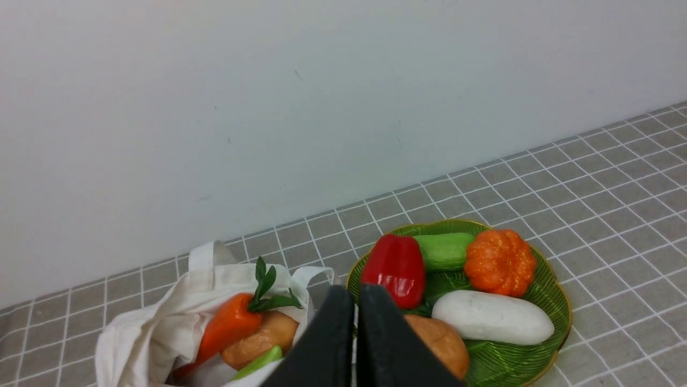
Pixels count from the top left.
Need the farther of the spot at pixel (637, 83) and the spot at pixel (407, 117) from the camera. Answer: the spot at pixel (637, 83)
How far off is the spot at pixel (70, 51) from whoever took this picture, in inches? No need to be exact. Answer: 19 inches
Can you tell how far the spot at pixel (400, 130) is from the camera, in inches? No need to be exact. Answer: 26 inches
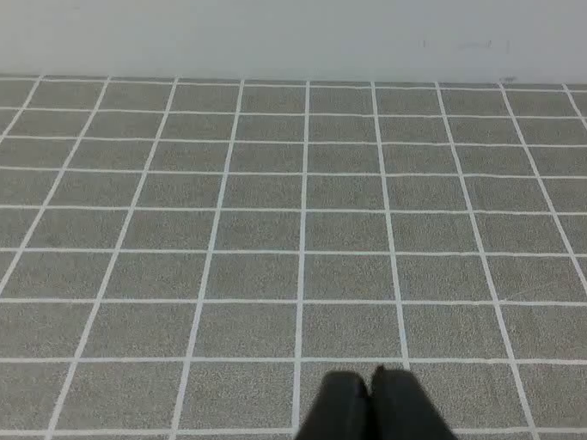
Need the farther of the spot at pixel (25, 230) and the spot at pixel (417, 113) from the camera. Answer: the spot at pixel (417, 113)
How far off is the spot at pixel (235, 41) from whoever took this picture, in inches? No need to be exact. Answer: 21 inches
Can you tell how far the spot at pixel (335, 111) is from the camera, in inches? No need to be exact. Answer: 20 inches
